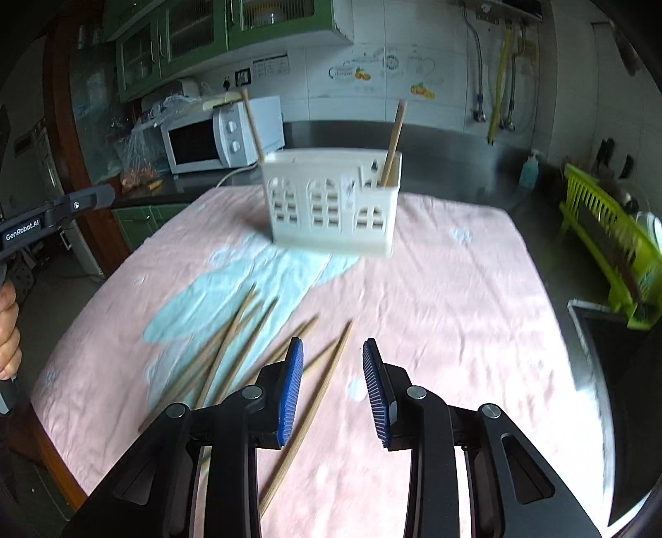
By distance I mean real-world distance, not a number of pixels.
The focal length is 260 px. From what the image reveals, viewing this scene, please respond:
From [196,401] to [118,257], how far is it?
1325mm

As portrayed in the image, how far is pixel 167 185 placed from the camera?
838mm

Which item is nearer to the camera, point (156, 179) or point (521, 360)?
point (521, 360)

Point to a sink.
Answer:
(608, 356)

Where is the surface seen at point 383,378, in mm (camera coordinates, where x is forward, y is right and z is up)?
(86, 19, -35)

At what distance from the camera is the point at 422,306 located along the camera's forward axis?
0.30 meters

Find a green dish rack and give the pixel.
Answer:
[612, 244]

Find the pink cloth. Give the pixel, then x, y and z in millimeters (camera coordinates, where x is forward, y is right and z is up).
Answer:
(447, 306), at (298, 149, -32)

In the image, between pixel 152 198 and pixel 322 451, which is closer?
pixel 322 451

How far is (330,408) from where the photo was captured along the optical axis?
21.7cm

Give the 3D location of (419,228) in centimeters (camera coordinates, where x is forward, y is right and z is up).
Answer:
(43.3, 16.2, 9.6)

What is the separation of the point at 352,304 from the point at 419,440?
25.4cm

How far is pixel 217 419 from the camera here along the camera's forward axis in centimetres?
6.3

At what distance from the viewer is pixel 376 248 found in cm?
36.9

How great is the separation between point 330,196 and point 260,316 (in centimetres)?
17.9

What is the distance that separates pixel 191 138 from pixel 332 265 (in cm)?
85.6

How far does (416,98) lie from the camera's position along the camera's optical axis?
0.79m

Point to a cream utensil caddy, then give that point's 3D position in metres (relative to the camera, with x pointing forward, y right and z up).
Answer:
[333, 203], at (0.332, 0.005, 0.105)

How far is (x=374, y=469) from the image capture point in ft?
0.56

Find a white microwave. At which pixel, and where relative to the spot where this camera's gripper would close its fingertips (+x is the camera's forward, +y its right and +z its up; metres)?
[219,137], offset (0.592, -0.382, 0.537)

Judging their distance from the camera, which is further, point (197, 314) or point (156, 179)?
point (156, 179)

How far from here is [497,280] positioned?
326 mm
